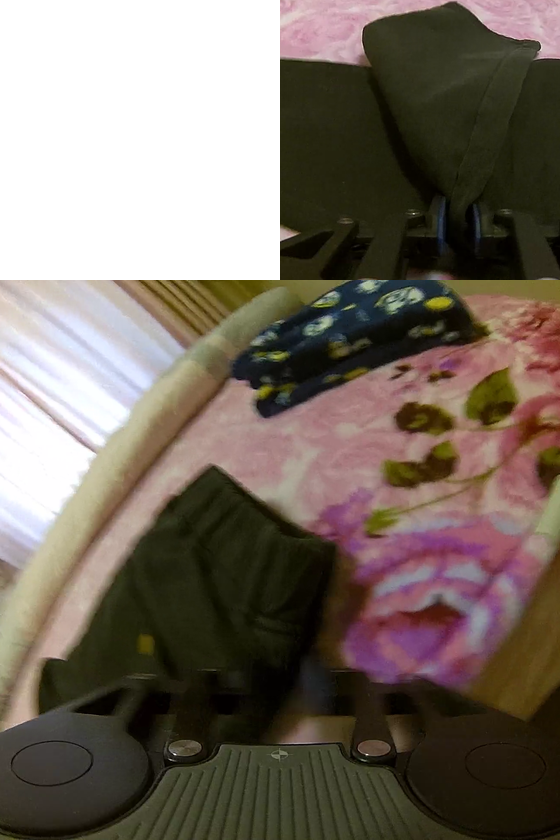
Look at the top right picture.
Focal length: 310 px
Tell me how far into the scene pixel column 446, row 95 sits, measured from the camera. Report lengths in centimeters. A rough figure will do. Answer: about 18 cm
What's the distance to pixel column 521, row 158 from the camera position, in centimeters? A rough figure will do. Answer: about 17 cm
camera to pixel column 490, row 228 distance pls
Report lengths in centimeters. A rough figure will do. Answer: about 11 cm
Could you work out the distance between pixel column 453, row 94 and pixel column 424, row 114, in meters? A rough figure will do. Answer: about 0.02 m
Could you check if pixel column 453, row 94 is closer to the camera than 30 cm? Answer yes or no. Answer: yes
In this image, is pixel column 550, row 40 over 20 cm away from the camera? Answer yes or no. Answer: yes
